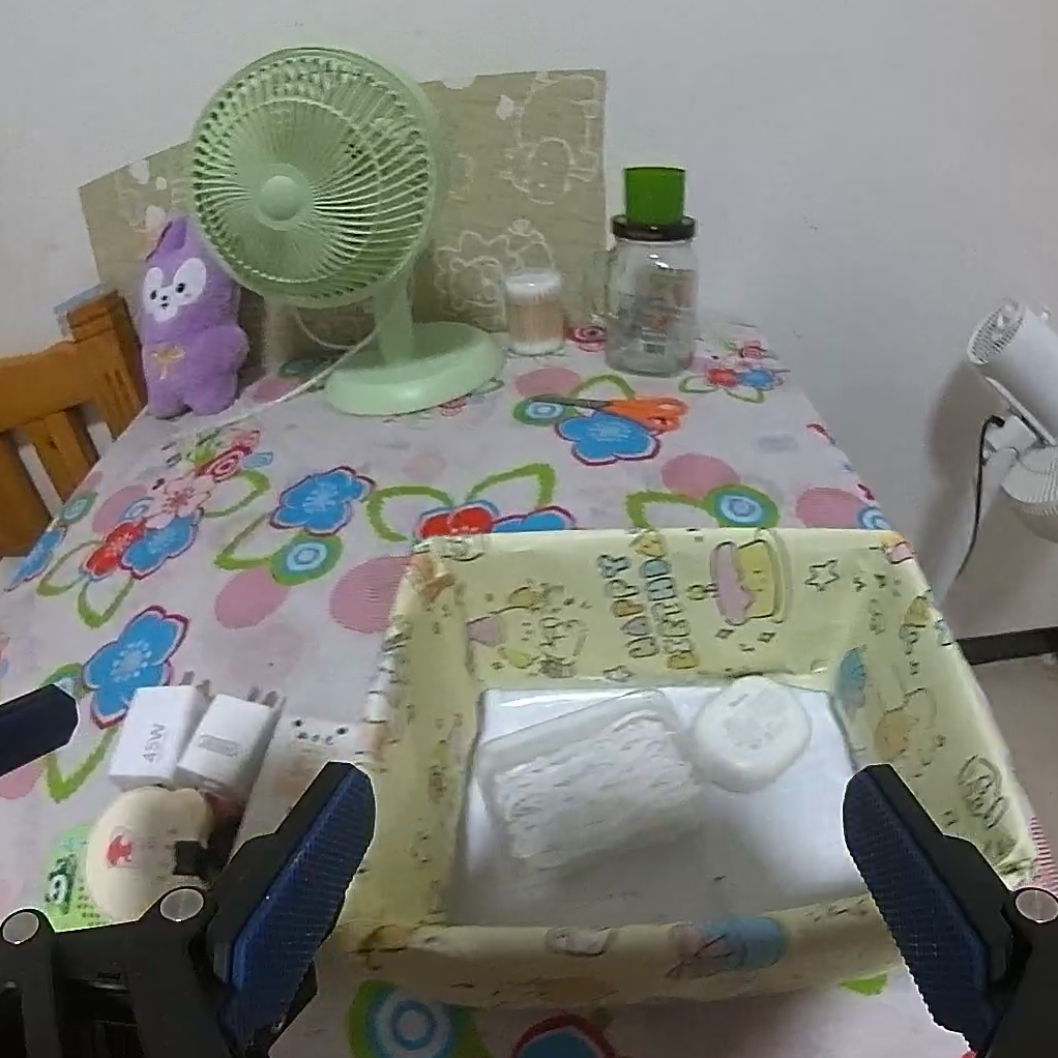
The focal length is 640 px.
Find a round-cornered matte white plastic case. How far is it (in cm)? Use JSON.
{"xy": [753, 733], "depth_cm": 25.7}
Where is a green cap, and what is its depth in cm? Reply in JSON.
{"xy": [655, 198], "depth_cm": 44.3}
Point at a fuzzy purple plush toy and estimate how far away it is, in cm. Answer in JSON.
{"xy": [188, 324], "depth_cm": 49.0}
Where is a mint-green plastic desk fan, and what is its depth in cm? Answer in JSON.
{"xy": [333, 231], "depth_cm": 36.4}
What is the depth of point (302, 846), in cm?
8.9
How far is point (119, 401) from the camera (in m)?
0.577
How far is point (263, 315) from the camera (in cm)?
58.9
